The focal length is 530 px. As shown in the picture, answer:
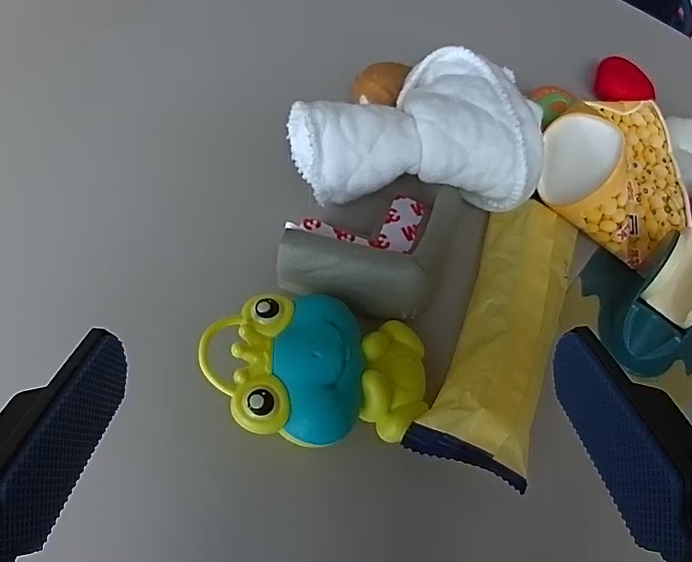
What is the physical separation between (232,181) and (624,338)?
195 millimetres

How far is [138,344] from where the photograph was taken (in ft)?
0.647

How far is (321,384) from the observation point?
168mm

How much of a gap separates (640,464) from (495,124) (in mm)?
157

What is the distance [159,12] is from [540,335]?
0.330 m

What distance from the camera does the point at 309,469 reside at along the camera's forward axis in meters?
0.179

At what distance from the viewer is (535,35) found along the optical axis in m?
0.358

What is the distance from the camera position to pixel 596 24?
38.6 centimetres

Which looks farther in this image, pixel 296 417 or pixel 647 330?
pixel 647 330

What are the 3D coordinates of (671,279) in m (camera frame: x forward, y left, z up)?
(0.189, -0.134, -0.004)

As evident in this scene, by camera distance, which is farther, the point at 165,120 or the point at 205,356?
the point at 165,120

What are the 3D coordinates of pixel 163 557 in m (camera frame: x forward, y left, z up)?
(0.155, 0.060, -0.096)

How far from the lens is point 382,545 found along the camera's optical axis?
0.544ft

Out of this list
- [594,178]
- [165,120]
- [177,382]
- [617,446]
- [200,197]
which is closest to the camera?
[617,446]

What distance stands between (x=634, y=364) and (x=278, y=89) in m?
0.239

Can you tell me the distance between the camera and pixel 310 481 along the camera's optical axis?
0.177m

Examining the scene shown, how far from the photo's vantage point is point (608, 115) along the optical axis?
247 millimetres

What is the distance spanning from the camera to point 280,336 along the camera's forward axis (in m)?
0.175

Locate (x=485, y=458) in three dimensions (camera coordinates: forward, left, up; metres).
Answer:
(0.171, -0.047, -0.062)

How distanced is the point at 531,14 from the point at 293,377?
36.9 centimetres

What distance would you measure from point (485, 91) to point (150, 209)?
159 mm

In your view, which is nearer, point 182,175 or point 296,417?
point 296,417

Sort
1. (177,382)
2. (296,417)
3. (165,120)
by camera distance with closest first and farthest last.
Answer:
1. (296,417)
2. (177,382)
3. (165,120)
